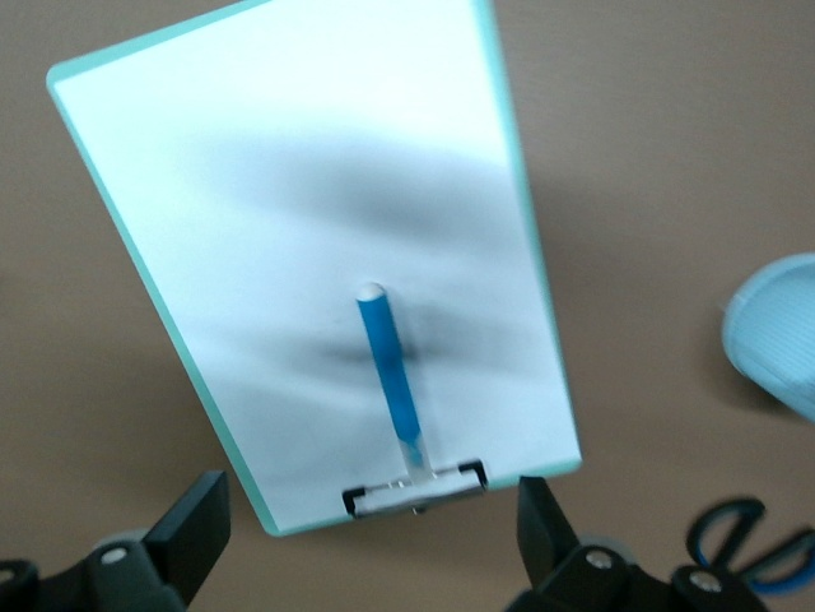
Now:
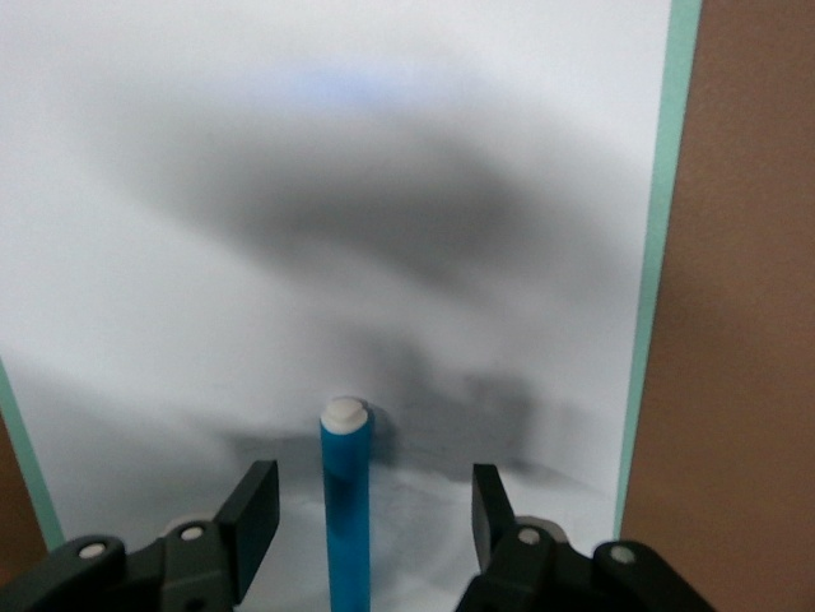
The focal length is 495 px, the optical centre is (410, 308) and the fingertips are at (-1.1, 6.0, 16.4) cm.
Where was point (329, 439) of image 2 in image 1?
[364, 307]
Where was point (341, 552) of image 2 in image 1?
[392, 385]
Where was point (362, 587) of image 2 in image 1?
[411, 412]
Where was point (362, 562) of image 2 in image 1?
[406, 393]
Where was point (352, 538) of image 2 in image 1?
[396, 374]
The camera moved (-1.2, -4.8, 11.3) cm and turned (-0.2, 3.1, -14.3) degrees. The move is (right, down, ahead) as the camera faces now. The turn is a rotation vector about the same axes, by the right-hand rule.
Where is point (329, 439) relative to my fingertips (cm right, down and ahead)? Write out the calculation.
Match in image 1: (364, 307)
Lens distortion: small
Corrected for the turn = (364, 307) rotated by (0.2, -3.1, 14.3) degrees = (339, 291)
Parallax in y = 291 − 439 = -148 px
Pixels from centre = 291 − 308 = -17 px
Depth = (focal length × move down − pixels from centre × move ahead) ÷ parallax = (495 × (-4.8) − (-17) × 11.3) ÷ (-148) = (-2376 − (-192.1)) ÷ (-148) = -2183.9 ÷ (-148) = 14.8 cm
Right of the camera = (x − centre x) × depth ÷ focal length = (329 − 410) × 14.8 ÷ 495 = -2.4 cm
Down from the camera = (y − centre y) × depth ÷ focal length = (439 − 308) × 14.8 ÷ 495 = 3.9 cm
Offset = (right, down, depth) − fingertips = (-2.4, 3.9, 14.8) − (-1.1, 6.0, 16.4) = (-1.3, -2.1, -1.6) cm
Would closing now pinch that exact spot? no
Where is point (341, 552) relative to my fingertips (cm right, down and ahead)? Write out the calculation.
Match in image 1: (392, 385)
Lens distortion: small
Corrected for the turn = (392, 385) rotated by (0.2, -3.1, 14.3) degrees = (347, 373)
Parallax in y = 373 − 552 = -179 px
Pixels from centre = 373 − 308 = 65 px
Depth = (focal length × move down − pixels from centre × move ahead) ÷ parallax = (495 × (-4.8) − 65 × 11.3) ÷ (-179) = (-2376 − 734.5) ÷ (-179) = -3110.5 ÷ (-179) = 17.4 cm
Right of the camera = (x − centre x) × depth ÷ focal length = (341 − 410) × 17.4 ÷ 495 = -2.4 cm
Down from the camera = (y − centre y) × depth ÷ focal length = (552 − 308) × 17.4 ÷ 495 = 8.6 cm
Offset = (right, down, depth) − fingertips = (-2.4, 8.6, 17.4) − (-1.1, 6.0, 16.4) = (-1.3, 2.6, 1.0) cm
Would closing now pinch that exact spot? no
